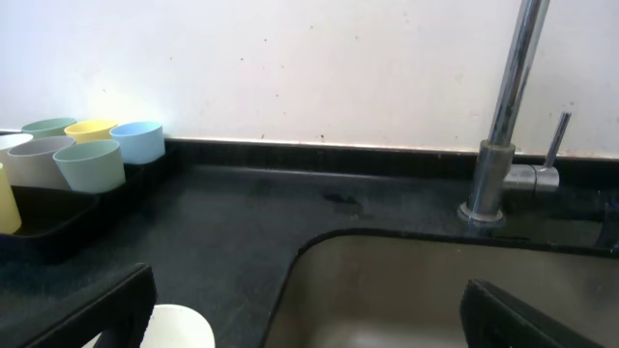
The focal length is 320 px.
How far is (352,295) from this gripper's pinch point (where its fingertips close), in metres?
0.226

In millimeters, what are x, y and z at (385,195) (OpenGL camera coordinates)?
(113, -27, -462)

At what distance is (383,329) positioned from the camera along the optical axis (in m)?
0.273

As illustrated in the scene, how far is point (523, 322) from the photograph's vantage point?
0.072 meters

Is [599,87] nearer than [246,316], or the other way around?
[246,316]

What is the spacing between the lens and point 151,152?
50.0cm

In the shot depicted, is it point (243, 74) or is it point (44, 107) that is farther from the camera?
point (44, 107)

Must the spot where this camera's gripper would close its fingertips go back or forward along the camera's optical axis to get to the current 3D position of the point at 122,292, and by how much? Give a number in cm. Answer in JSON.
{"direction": "back", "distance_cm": 1.7}

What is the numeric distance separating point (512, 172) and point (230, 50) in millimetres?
420

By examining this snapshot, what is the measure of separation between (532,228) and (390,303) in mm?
221

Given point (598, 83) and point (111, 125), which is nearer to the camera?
point (598, 83)

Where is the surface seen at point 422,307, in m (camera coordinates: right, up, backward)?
(0.105, -0.121, -0.291)

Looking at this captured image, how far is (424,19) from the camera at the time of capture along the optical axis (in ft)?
1.362

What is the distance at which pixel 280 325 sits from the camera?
279mm

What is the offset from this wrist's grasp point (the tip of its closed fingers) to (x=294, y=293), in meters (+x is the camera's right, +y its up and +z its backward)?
(-0.013, -0.079, -0.212)

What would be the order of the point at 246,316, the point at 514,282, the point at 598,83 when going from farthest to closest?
the point at 598,83 > the point at 514,282 > the point at 246,316

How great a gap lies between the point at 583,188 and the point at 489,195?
191 mm

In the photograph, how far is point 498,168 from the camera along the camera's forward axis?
1.199 ft

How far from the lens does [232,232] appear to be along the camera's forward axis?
0.398 m

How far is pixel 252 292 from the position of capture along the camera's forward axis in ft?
1.021

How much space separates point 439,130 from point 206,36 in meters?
0.380

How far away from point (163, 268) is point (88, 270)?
0.083 m

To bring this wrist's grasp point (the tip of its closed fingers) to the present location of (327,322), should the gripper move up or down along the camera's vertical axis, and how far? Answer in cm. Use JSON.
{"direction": "down", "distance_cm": 9.4}

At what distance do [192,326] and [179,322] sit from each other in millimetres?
11

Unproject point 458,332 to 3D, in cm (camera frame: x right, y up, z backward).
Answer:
(12.9, -13.3, -26.9)

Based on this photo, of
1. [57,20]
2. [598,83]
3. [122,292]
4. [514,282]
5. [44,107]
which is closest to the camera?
[122,292]

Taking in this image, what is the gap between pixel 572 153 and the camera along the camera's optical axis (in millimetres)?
457
